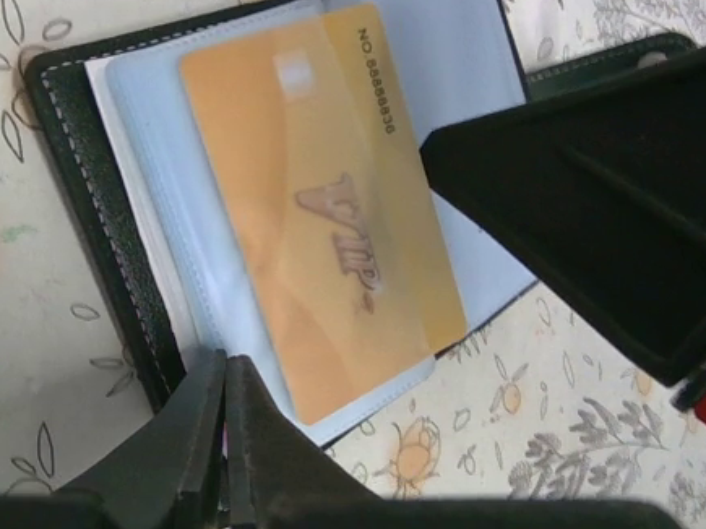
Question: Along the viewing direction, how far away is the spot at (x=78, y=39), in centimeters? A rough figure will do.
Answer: About 13 centimeters

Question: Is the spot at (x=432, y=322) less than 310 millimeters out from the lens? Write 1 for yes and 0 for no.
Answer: 1

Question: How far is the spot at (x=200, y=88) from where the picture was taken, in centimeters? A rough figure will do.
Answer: About 14 centimeters

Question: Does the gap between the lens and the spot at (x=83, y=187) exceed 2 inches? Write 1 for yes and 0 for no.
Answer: 1

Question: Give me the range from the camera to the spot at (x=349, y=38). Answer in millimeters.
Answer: About 165 millimeters

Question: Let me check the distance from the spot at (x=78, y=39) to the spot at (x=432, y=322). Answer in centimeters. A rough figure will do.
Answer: About 10 centimeters

